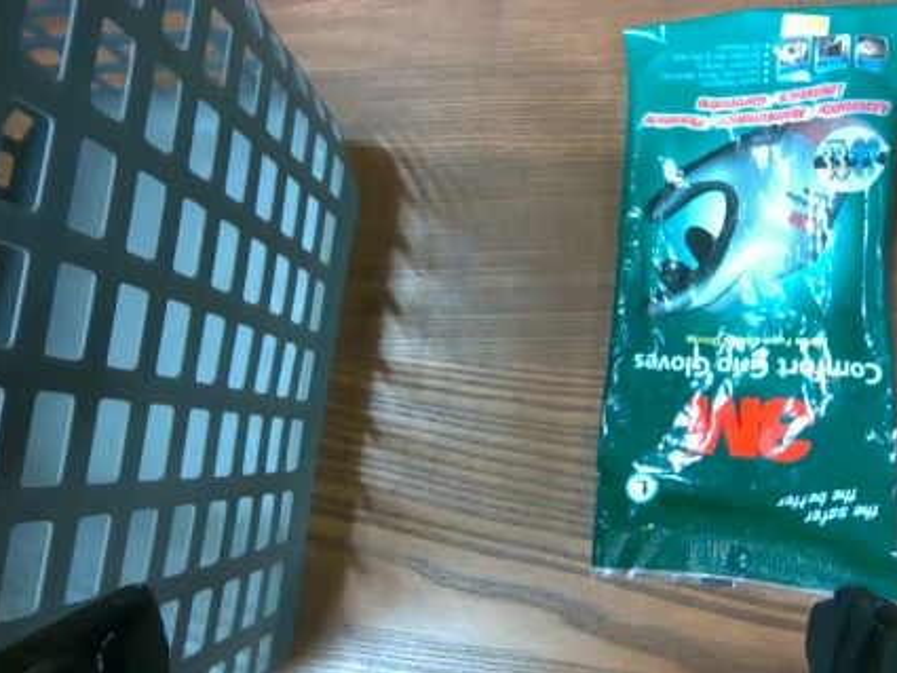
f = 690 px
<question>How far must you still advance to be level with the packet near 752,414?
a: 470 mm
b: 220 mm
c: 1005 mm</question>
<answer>b</answer>
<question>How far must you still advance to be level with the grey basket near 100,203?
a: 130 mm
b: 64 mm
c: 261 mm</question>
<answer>a</answer>
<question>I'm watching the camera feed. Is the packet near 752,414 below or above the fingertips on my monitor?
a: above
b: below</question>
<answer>a</answer>
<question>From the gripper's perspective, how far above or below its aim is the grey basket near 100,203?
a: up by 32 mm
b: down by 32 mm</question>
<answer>a</answer>
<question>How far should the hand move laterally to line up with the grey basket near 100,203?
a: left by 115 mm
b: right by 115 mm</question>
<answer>a</answer>
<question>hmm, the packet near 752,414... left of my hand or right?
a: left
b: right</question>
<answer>b</answer>
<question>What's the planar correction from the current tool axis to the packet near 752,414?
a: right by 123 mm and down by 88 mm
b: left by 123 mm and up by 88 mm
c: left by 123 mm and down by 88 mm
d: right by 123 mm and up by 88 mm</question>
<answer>a</answer>
